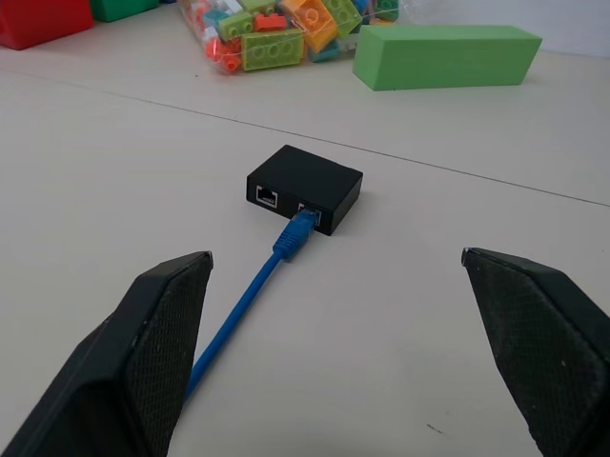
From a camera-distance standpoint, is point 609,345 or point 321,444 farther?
point 321,444

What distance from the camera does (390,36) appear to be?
33.9 centimetres

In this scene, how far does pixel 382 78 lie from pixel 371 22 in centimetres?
11.4

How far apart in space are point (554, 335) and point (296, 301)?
0.115 m

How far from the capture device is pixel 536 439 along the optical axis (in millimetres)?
72

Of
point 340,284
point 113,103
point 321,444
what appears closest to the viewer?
point 321,444

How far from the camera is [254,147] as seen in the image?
26.8 cm

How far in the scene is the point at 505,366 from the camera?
0.272ft

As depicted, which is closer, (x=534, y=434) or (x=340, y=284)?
(x=534, y=434)

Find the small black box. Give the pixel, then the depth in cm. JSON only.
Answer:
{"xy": [306, 188], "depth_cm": 20.7}

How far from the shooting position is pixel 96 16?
0.457 metres

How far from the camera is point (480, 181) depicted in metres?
0.260

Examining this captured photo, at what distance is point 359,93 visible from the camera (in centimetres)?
35.7

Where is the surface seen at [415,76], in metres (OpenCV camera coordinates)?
(0.114, -0.150, 0.370)

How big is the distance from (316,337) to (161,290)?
0.319ft

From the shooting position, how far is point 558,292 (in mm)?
70

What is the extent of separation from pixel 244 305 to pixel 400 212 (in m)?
0.116

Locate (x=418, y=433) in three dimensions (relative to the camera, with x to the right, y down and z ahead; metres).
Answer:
(0.040, 0.069, 0.125)

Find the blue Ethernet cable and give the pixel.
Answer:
(251, 291)
